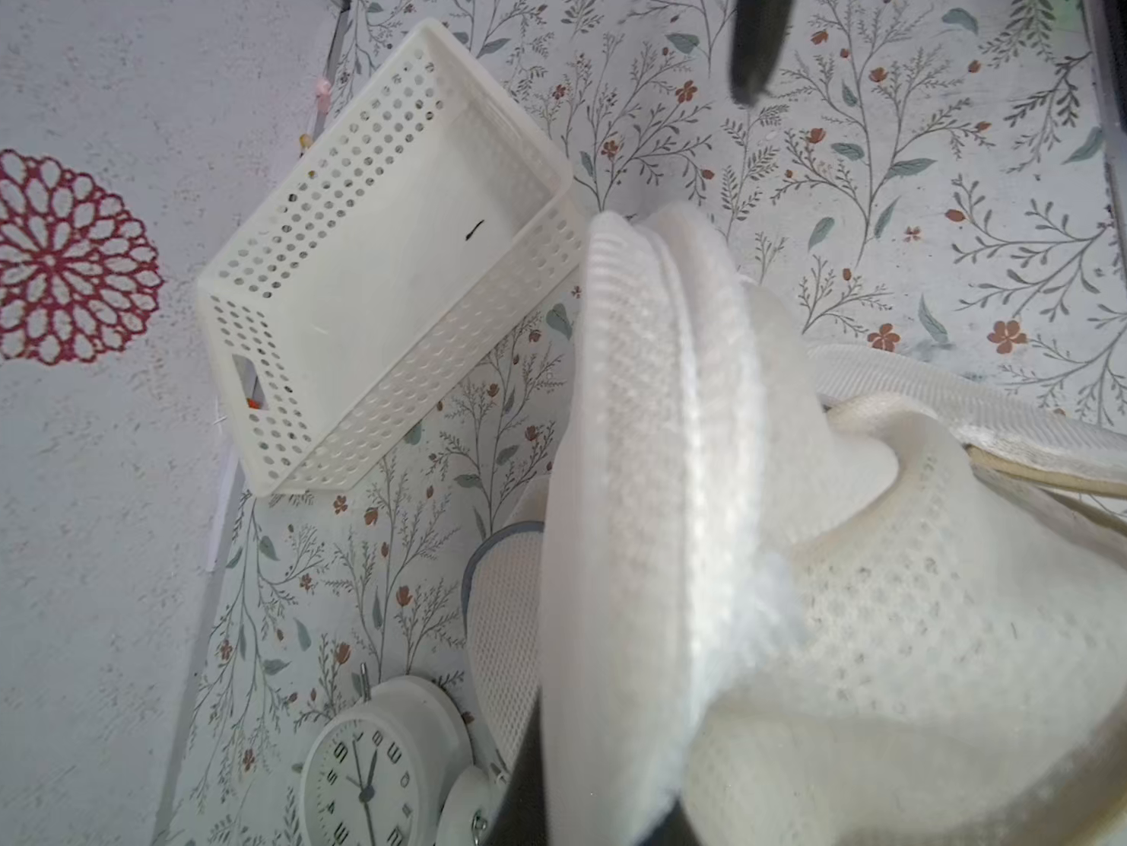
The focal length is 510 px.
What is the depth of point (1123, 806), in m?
0.10
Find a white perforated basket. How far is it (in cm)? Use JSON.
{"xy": [417, 232], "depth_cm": 50.0}
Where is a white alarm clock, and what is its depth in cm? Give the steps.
Location: (387, 761)
Opposite edges: (306, 760), (470, 760)
Span in pixels = 470 - 306 = 164 px
True span ≈ 11.5 cm
Distance = focal length × true span / span in pixels = 510 × 11.5 / 164 = 35.8 cm
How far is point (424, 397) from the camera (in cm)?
43.5
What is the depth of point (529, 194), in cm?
46.1
